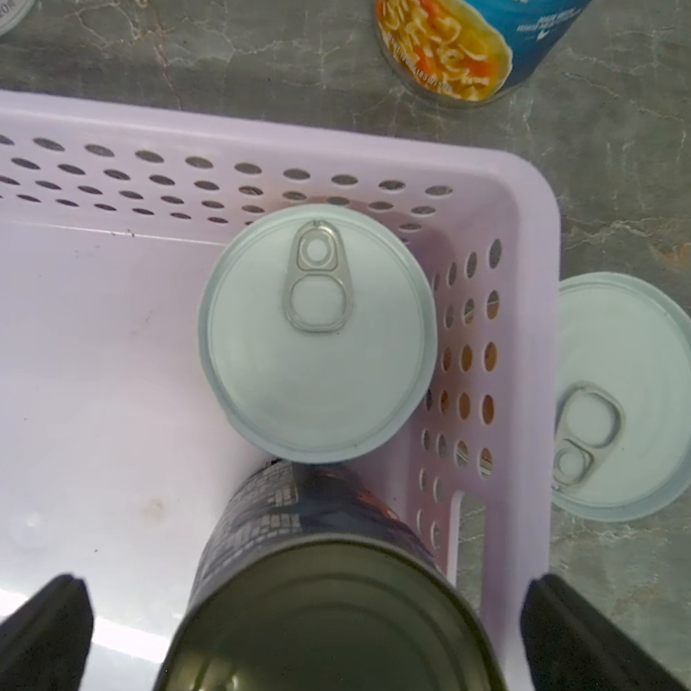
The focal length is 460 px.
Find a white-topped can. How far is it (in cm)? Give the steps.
Position in the image: (319, 311)
Opposite edges: (199, 342), (435, 325)
Apparent size = sqrt((435 - 199)^2 + (342 - 325)^2) = 237 px
Physical size ≈ 7.2 cm
Depth = focal length * physical size / apparent size = 460 * 7.2 / 237 = 14.0 cm
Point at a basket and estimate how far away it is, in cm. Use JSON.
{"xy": [34, 446], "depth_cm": 19.3}
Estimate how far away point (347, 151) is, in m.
0.13
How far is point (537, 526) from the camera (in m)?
0.12
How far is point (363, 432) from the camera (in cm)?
14.0
